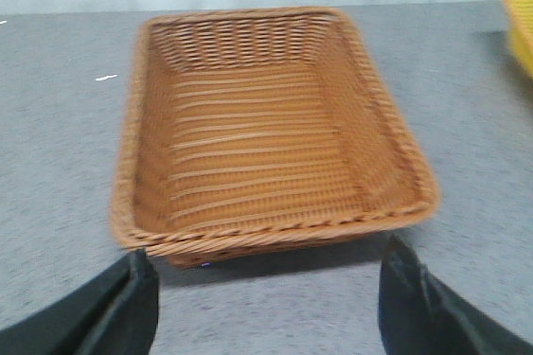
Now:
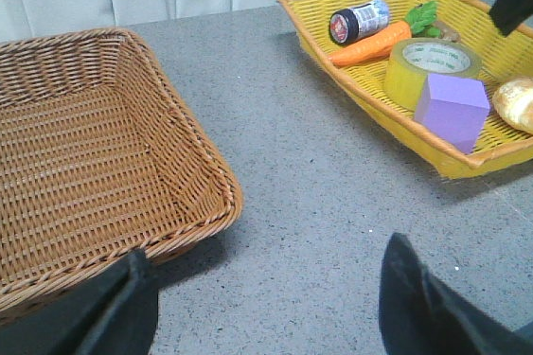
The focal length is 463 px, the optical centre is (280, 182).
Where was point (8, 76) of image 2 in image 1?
[224, 41]
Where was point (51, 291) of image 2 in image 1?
[249, 244]
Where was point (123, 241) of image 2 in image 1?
[308, 213]
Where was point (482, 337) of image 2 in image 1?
on the gripper
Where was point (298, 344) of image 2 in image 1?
out of view
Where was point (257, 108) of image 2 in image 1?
[450, 106]
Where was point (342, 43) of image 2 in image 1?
out of view
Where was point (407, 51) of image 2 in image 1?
out of view
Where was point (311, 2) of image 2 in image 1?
out of view
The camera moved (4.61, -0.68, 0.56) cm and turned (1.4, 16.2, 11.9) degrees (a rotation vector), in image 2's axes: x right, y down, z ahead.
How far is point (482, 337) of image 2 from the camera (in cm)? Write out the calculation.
In image 1: it moves with the camera, so can't triangulate
Depth ≈ 7.6 cm
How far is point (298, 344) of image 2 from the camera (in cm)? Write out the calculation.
In image 1: out of view, so can't triangulate
Depth ≈ 34.9 cm
